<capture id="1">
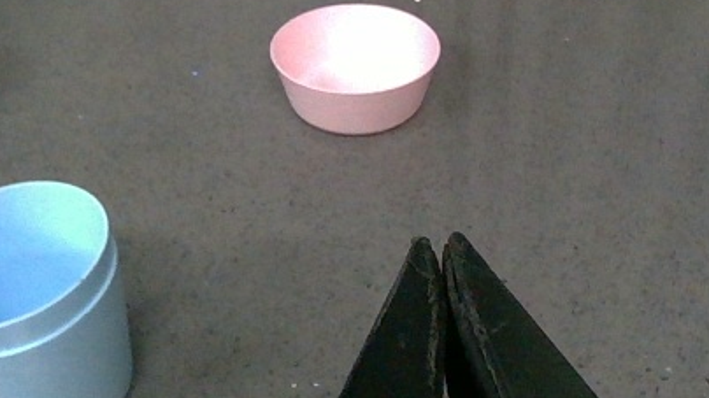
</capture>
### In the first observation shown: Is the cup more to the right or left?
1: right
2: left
2

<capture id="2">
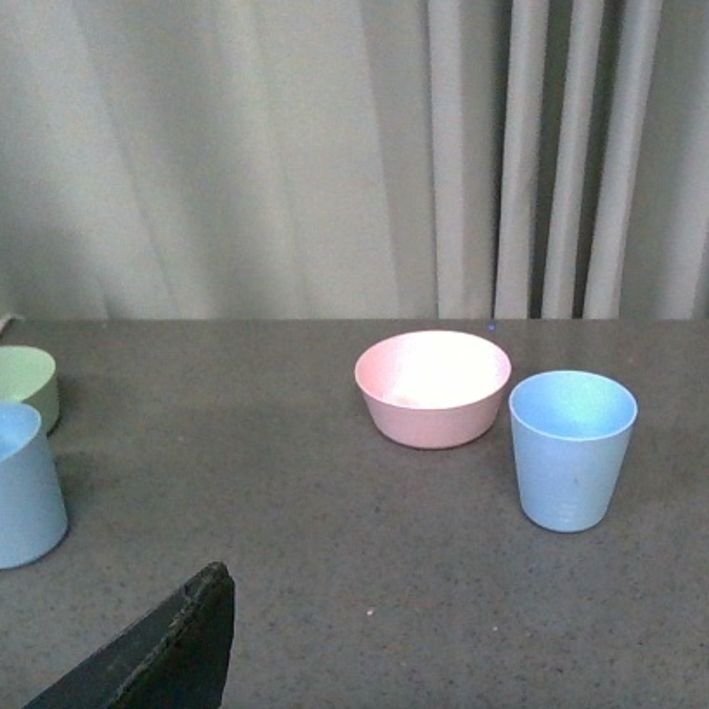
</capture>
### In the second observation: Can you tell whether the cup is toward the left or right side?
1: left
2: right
2

